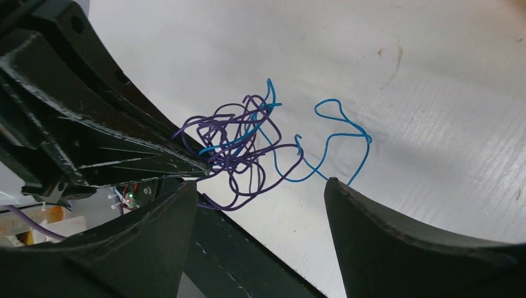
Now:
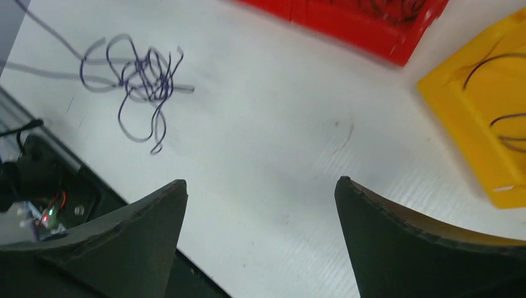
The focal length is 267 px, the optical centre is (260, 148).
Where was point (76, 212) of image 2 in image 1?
[145, 192]
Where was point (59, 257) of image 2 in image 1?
on the gripper
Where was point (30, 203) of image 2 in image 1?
[115, 189]
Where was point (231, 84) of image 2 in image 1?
[257, 39]
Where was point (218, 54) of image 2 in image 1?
[240, 11]
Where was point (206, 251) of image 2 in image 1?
[256, 218]
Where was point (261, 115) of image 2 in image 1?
[292, 65]
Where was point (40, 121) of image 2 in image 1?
hidden
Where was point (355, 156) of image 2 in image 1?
[408, 87]
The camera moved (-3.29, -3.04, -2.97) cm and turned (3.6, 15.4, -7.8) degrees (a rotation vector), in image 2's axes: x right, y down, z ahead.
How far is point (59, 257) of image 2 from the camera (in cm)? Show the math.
Match in image 1: it moves with the camera, so can't triangulate
Estimated depth ~ 5.6 cm
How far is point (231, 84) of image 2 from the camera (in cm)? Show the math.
Match in image 1: (257, 39)
Lens distortion: small
Without the rotation = (257, 39) rotated by (-3.6, -15.4, 7.8) degrees = (199, 51)
Disparity in y = 51 - 84 = -33 px
Pixels from centre = 51 - 148 = -97 px
Depth = (focal length * move down - pixels from centre * move ahead) / disparity = (267 * (-3.04) - (-97) * (-2.97)) / (-33) = (-811.68 - 288.09) / (-33) = -1099.77 / (-33) = 33.3 cm
